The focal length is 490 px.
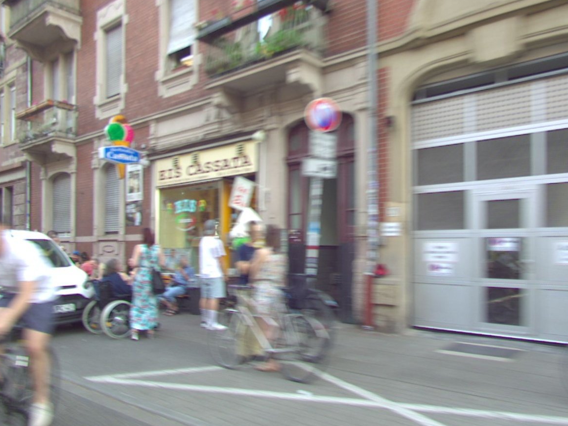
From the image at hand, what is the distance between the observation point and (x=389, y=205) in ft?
24.7

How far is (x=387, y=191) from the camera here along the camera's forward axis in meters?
7.57

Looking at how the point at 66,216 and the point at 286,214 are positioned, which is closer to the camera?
the point at 286,214

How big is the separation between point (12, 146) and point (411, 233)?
15.9 meters

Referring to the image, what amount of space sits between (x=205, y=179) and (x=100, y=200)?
4.76 meters

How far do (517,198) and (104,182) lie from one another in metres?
11.3

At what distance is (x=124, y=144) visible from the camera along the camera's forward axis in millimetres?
12027

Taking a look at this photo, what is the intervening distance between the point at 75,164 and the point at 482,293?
1256 cm

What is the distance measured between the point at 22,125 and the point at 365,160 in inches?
531

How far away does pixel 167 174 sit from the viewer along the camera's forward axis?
11736 mm

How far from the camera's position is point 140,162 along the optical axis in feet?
39.9

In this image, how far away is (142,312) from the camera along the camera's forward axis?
7750 mm

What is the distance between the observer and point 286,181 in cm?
936

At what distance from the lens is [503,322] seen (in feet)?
24.5

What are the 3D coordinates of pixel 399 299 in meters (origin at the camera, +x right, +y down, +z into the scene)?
(1.75, 1.27, 7.21)

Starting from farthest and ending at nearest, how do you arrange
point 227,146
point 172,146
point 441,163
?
point 172,146 > point 227,146 > point 441,163

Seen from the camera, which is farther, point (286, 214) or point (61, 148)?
point (61, 148)

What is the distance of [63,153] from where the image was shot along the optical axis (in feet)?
49.0

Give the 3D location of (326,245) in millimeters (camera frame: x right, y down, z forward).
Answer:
(922, 674, 10268)

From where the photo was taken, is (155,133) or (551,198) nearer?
(551,198)

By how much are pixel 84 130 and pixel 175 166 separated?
4830mm

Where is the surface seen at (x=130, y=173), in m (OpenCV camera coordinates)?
(-3.91, -0.97, 13.04)

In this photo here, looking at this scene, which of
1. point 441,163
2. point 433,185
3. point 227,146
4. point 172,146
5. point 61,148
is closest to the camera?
point 433,185
